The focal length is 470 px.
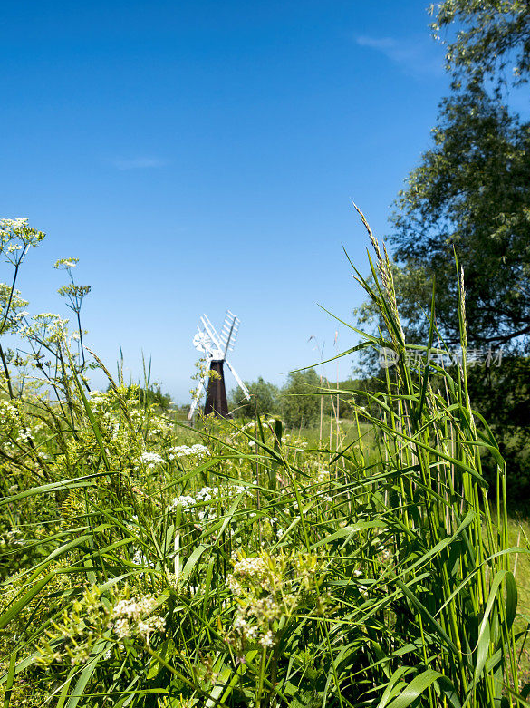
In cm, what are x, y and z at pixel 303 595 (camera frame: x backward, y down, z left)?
(-112, 58, -9)

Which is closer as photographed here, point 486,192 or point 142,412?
point 142,412

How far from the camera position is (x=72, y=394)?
6.63 ft

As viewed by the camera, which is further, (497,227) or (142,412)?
(497,227)

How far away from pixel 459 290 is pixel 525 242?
8817 mm

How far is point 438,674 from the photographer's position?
1.10m

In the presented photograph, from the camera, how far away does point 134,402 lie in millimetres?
2060

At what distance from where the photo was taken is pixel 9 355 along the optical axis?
3.07m

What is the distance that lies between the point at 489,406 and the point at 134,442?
1041 cm

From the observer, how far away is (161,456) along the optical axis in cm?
225

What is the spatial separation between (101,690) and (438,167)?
1179cm

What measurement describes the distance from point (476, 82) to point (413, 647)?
41.1 ft

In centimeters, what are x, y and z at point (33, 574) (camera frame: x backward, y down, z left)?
(-112, 53, 55)

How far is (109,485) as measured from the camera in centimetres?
164

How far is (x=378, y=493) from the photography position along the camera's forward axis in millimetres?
1722

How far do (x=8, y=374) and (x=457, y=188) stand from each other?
1076cm

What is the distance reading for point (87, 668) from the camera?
120cm

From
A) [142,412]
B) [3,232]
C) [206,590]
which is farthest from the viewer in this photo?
[3,232]

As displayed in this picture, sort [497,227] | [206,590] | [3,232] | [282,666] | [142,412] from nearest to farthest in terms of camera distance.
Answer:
[206,590]
[282,666]
[142,412]
[3,232]
[497,227]

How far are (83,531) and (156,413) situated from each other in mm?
1387

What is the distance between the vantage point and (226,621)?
1.38 meters

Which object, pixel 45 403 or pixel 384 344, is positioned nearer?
pixel 384 344

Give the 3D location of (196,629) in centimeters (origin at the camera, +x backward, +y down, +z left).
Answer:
(-136, 80, 20)
